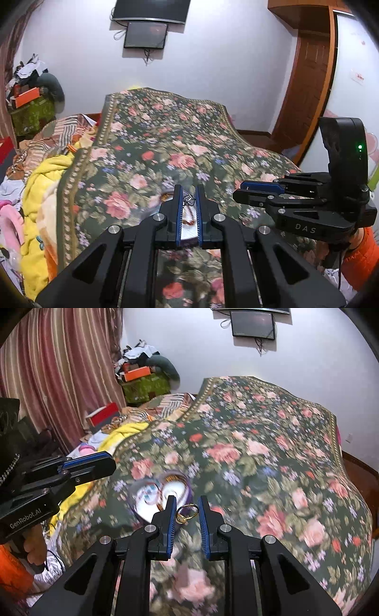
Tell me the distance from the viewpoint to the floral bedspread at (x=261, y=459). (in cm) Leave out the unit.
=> 24.5
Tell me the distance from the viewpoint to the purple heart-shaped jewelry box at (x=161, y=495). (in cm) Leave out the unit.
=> 22.1
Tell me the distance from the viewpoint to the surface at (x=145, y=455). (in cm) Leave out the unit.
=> 32.2
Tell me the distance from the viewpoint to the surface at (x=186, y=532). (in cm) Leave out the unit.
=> 19.6
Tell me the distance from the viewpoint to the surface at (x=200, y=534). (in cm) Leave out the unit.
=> 19.1
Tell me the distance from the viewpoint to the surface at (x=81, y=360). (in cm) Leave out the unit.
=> 104.8
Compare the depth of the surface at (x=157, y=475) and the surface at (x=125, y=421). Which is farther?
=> surface at (x=125, y=421)
